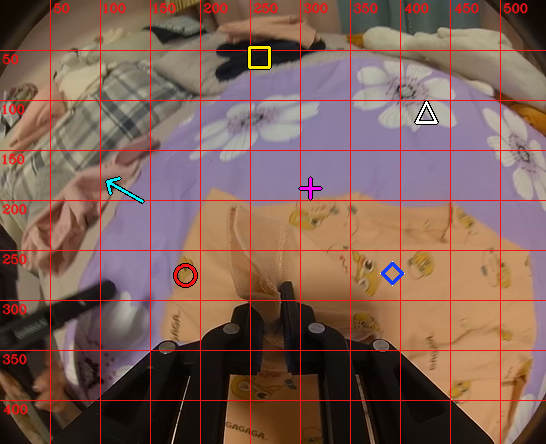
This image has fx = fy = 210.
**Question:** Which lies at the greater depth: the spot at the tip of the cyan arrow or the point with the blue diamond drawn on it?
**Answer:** The spot at the tip of the cyan arrow is further away.

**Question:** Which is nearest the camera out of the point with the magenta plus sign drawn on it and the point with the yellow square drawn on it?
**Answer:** It's the point with the magenta plus sign drawn on it.

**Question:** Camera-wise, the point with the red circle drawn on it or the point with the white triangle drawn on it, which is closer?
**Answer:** Should be the point with the red circle drawn on it.

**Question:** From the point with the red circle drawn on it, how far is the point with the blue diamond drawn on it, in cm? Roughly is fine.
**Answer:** About 16 cm, straight-line.

